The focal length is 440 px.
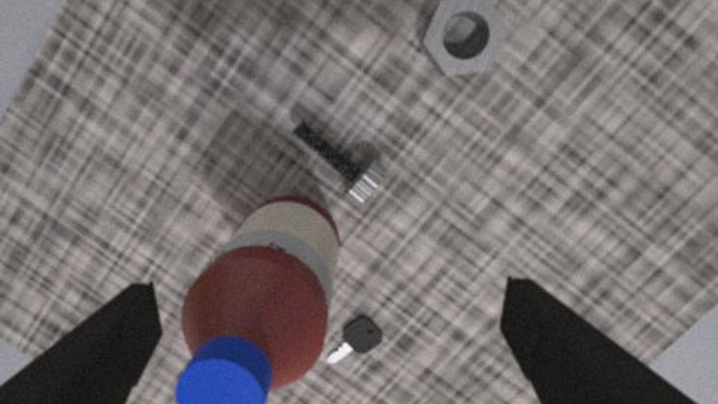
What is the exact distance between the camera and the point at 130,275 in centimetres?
29.3

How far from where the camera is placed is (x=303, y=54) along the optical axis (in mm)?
252

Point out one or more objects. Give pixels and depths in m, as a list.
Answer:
- bottle [257, 315]: 0.165 m
- bolt [344, 166]: 0.251 m
- key [357, 339]: 0.298 m
- nut [484, 24]: 0.233 m

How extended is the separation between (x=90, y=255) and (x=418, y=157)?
0.227 m

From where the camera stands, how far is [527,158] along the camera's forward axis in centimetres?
26.7

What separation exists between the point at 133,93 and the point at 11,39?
8.2 cm

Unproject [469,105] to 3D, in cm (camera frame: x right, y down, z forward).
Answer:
(6.4, -5.7, 25.9)

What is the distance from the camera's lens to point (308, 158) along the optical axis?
0.269m

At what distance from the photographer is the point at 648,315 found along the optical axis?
293 mm

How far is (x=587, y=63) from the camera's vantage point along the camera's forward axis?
25.1cm

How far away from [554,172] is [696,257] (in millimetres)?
103

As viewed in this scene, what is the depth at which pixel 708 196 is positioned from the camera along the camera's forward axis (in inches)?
10.68

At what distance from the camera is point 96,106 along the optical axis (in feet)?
0.860

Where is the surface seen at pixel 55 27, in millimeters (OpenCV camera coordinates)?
(-182, -105, 249)
